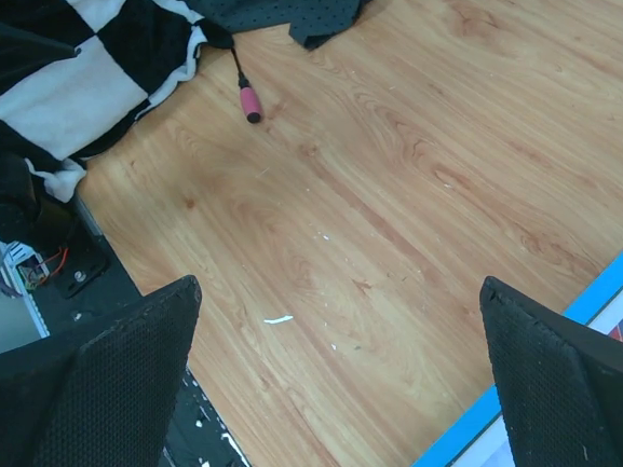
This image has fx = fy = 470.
Depth comparison between pixel x=568, y=125 and pixel x=164, y=163: which is farther?
A: pixel x=164, y=163
B: pixel x=568, y=125
-> A
Could you check which is nearer to the camera, pixel x=333, y=42 or pixel x=298, y=371?
A: pixel x=333, y=42
B: pixel x=298, y=371
-> B
Let me know the depth of pixel x=518, y=111.
A: 0.367 meters
B: 0.522 meters
-> B
